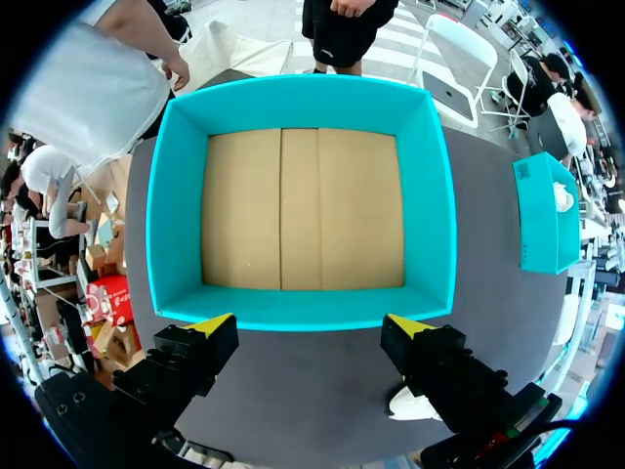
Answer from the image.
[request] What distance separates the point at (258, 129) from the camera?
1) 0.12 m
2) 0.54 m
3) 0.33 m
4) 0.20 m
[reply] 3
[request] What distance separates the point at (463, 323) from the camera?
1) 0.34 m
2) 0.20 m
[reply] 1
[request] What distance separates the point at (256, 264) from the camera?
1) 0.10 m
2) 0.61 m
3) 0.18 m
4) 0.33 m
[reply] 4
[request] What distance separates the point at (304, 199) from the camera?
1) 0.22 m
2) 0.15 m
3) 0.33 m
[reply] 3
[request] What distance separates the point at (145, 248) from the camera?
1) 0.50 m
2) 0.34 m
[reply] 2
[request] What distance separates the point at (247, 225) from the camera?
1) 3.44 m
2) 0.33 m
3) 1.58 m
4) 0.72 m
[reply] 2
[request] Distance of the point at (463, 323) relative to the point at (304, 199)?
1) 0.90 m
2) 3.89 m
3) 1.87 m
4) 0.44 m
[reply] 4
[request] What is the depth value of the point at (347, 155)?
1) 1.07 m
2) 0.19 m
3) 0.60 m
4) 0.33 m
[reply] 4
